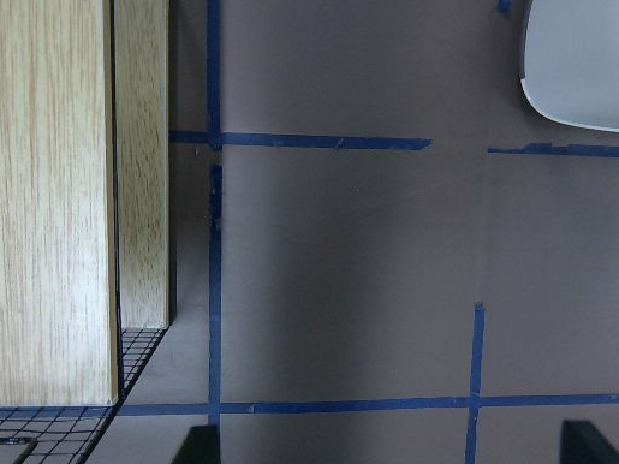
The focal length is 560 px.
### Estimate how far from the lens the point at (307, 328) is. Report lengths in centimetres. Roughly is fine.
50

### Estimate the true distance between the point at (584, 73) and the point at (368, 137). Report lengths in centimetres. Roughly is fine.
18

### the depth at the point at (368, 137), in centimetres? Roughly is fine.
48

